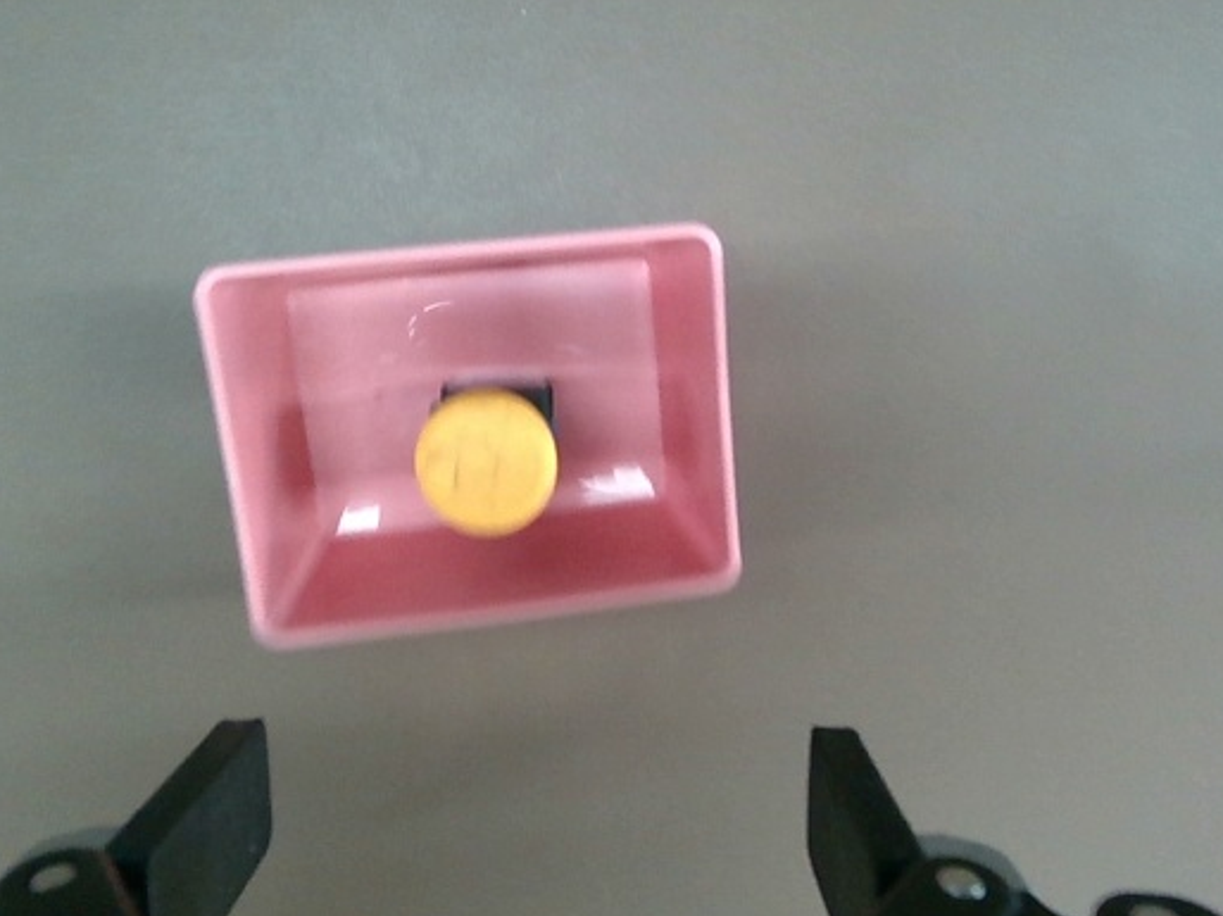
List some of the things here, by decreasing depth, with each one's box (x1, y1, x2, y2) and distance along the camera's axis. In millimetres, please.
1. pink plastic tray: [195, 224, 740, 647]; 316 mm
2. yellow round cap: [414, 388, 559, 538]; 248 mm

